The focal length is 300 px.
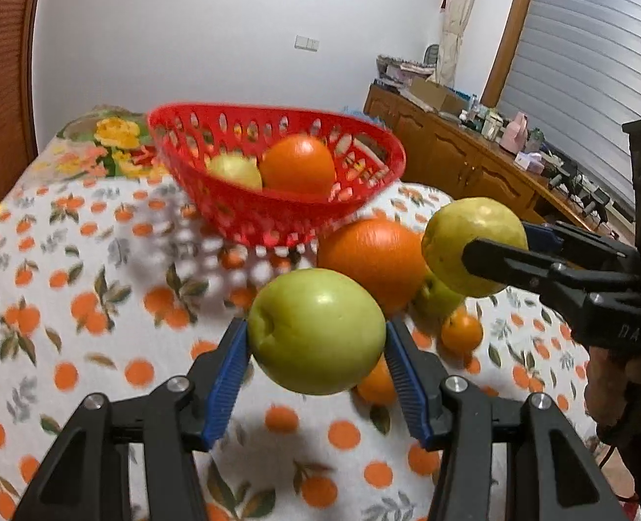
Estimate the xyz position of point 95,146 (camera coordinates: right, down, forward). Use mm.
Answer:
(-806, -396, 803)

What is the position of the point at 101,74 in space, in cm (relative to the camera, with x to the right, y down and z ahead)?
(-145.1, -119.8, 130.6)

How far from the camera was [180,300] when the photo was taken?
0.695ft

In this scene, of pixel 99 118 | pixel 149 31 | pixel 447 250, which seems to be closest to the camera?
pixel 447 250

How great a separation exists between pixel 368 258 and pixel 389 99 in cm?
207.7

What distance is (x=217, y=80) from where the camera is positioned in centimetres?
169.5

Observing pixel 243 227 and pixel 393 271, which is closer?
pixel 393 271

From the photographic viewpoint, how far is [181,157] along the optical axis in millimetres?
173

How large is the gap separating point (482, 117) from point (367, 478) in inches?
78.76

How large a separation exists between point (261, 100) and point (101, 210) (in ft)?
6.54

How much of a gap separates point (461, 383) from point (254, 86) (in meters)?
2.20

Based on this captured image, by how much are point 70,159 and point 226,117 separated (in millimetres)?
802

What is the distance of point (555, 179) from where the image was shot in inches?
40.52

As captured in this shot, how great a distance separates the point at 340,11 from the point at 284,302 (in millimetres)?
2289

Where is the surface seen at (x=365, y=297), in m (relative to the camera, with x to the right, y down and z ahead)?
(0.016, 0.013, 0.109)

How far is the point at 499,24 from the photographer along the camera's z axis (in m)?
1.28

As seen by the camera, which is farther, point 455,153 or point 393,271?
point 455,153

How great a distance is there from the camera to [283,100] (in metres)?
1.98

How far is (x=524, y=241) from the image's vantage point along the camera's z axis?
14.1 cm

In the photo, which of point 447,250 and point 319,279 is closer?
point 319,279

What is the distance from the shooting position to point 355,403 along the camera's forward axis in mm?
185

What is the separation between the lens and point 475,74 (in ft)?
5.25

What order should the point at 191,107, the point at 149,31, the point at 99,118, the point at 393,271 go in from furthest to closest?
1. the point at 149,31
2. the point at 99,118
3. the point at 191,107
4. the point at 393,271
